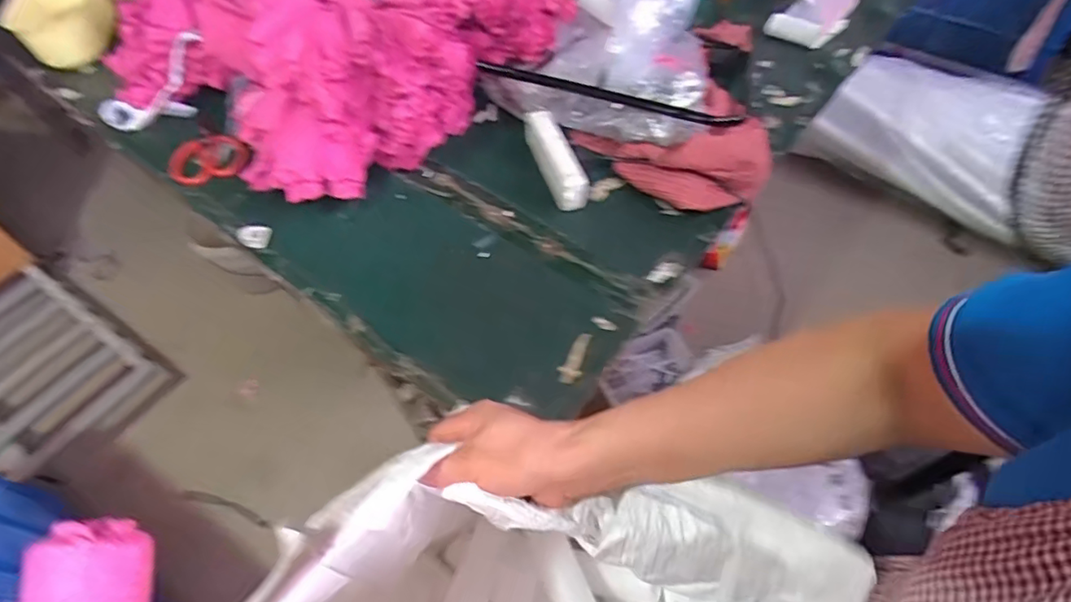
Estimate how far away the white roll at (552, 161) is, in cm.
87.8
